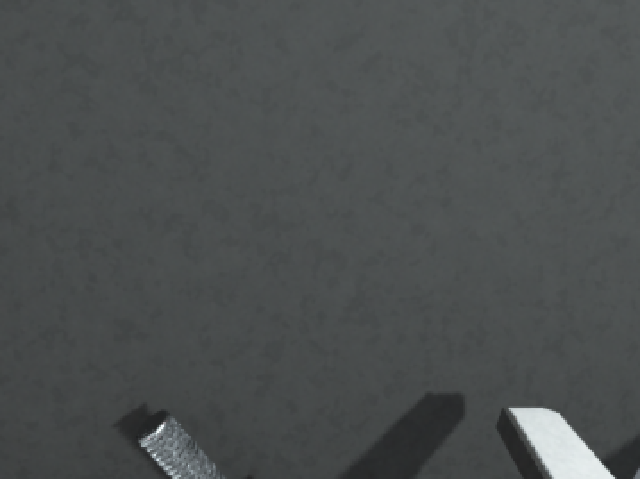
Which is at a greater distance from the camera, the surface at (510, 403) or the surface at (99, 147)? Format: JSON
=> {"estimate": "surface at (510, 403)"}
distance from camera to the surface at (52, 136)? Give it in centimeters. Format: JSON
=> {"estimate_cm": 7.5}
how far between the surface at (390, 420) and the surface at (99, 147)
Give it in centimeters. Format: JSON
=> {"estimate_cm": 6.3}
depth from camera for the surface at (311, 2)
Give it in centimeters. Format: JSON
=> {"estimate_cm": 8.0}
Depth reading at the surface at (111, 313)? Give it in centimeters. Format: JSON
=> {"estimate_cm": 8.1}
Depth estimate for the surface at (390, 420), please. Give it in centimeters. Format: JSON
=> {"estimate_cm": 9.7}
Could you tell me how far apart the surface at (52, 136) and the surface at (311, 2) really are? Give it in centimeters. Format: JSON
=> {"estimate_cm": 3.9}
